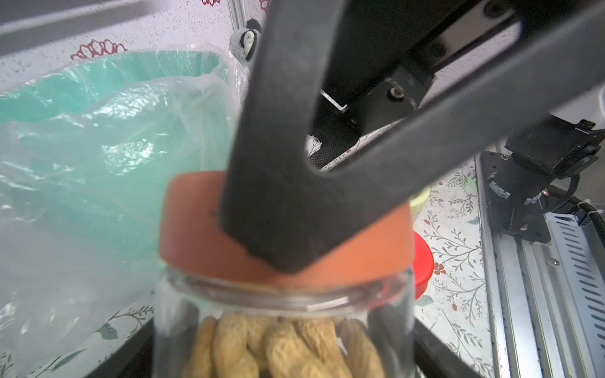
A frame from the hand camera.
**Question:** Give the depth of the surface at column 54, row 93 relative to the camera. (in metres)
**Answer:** 0.232 metres, roughly.

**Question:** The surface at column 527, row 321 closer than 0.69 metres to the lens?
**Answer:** Yep.

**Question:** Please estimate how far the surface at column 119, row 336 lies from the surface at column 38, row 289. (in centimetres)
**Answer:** Around 22.2 centimetres, point to point.

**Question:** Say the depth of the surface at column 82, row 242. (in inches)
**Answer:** Estimated at 5.1 inches.

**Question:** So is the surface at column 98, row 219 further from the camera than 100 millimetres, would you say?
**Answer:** Yep.

